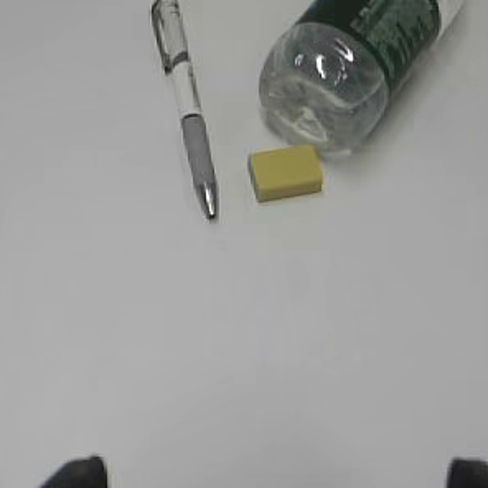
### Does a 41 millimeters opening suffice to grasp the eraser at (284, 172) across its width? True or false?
true

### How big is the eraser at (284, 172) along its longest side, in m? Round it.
It measures roughly 0.03 meters.

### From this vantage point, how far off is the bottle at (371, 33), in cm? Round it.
Maybe 36 centimeters.

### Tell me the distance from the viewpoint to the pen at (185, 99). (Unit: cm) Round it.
About 39 centimeters from the camera.

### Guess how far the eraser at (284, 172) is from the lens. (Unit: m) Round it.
Looks like 0.38 meters.

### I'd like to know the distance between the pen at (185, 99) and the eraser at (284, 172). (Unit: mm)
My estimate is 63 millimeters.

